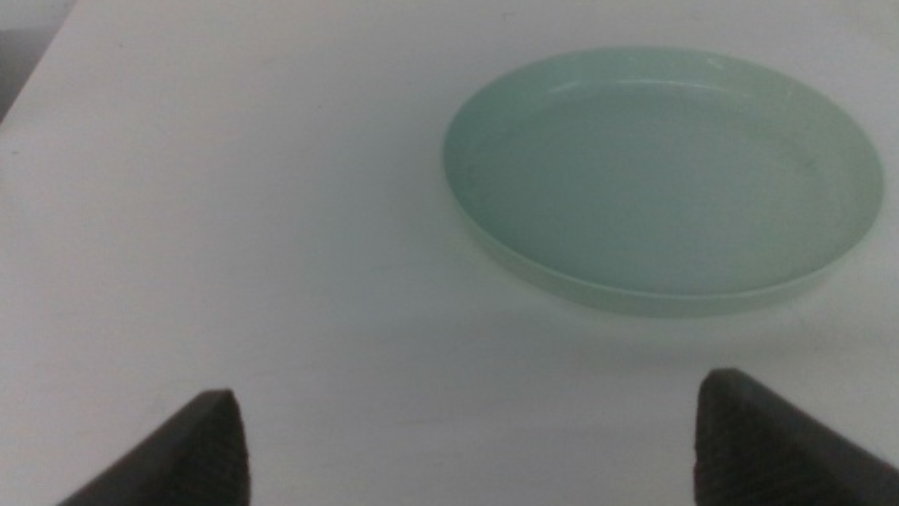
Ignoring sideways offset, the mint green bowl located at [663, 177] is ahead of the fingertips along the gripper's axis by 24.6 centimeters.
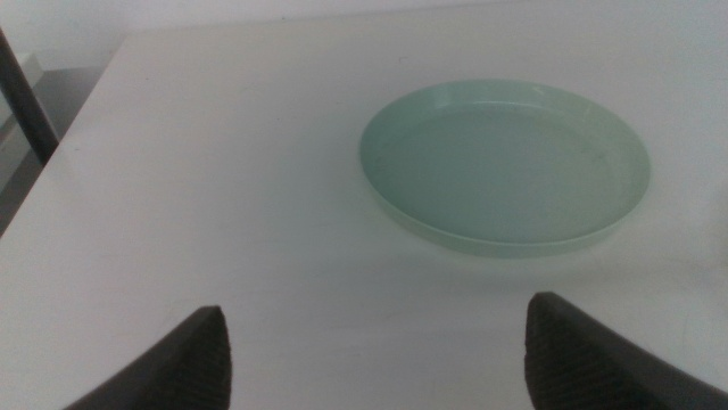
Ignoring sideways offset, the dark upright bar located at [23, 103] is ahead of the fingertips along the gripper's axis by 28.5 centimeters.
